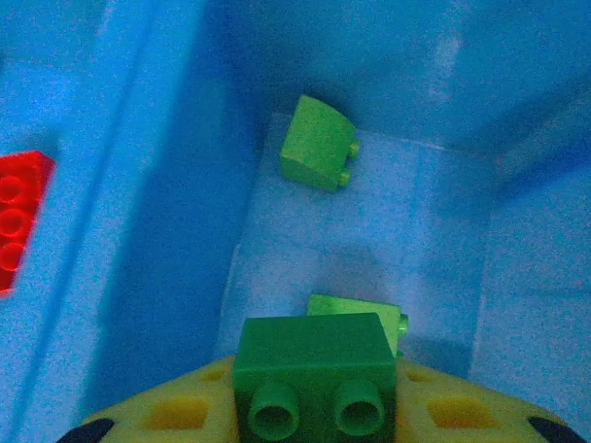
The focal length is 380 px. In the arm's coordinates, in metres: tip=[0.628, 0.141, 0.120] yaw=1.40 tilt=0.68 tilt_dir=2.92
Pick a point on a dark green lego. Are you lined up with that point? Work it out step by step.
Dark green lego: pixel (316, 364)
Spot straight below the gripper: (318, 378)
Error right in the image ≈ -0.002 m
Error up in the image ≈ 0.006 m
Image right, in the arm's axes = (cos(yaw), sin(yaw)) = (cos(1.40), sin(1.40)) = (0.170, 0.985)
Image up, in the arm's axes = (-sin(yaw), cos(yaw)) = (-0.985, 0.170)
Move = error right · image right + error up · image up = -0.002 · (0.170, 0.985) + 0.006 · (-0.985, 0.170) = (-0.006, -0.001) m
Goal = tip + move = (0.628, 0.141) + (-0.006, -0.001) = (0.622, 0.140) m
Distance to move = √((-0.006)² + (-0.001)²) = 0.006 m
Lined up (within 0.02 m)? 0.006 < 0.02, so yes
